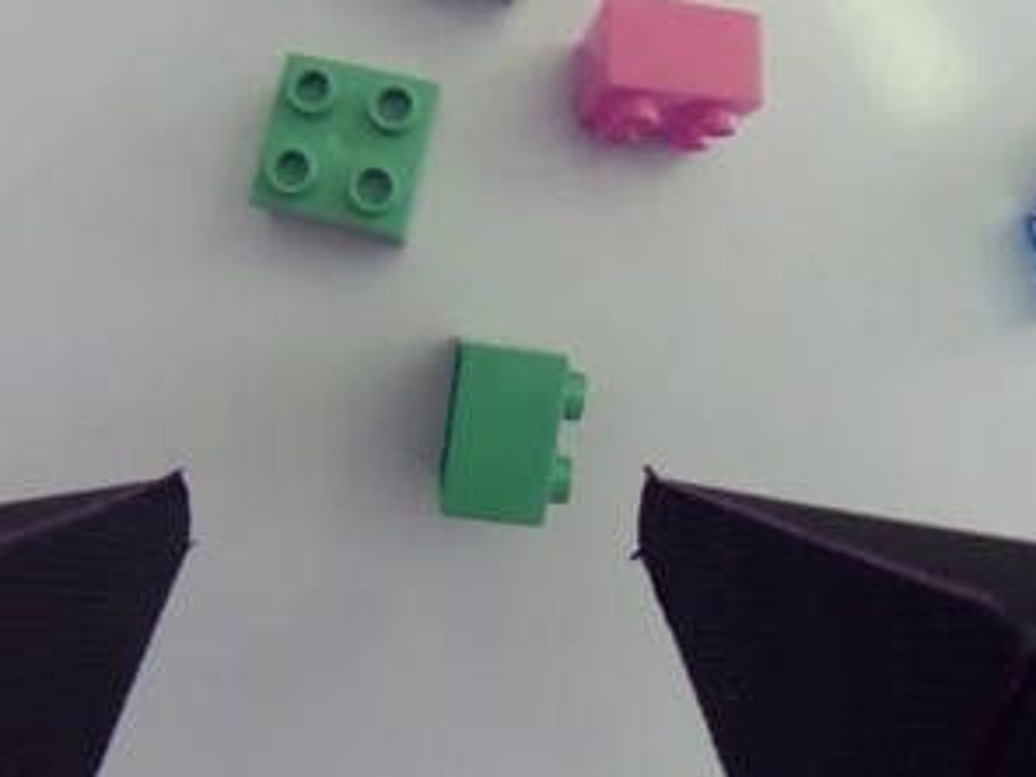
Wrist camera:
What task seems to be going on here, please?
Picking up toy bricks
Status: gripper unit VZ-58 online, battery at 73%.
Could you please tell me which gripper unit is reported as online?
The gripper unit reported as online is VZ-58.
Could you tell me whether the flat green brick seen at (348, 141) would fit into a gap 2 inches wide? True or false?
true
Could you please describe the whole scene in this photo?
Several toy building bricks, including green and pink ones, are scattered on a pale, smooth surface. Two dark gripper fingers reach in from the lower left and lower right, with a green brick lying on its side between and just ahead of them. Parts of other objects, including something blue, show at the edges of the view.
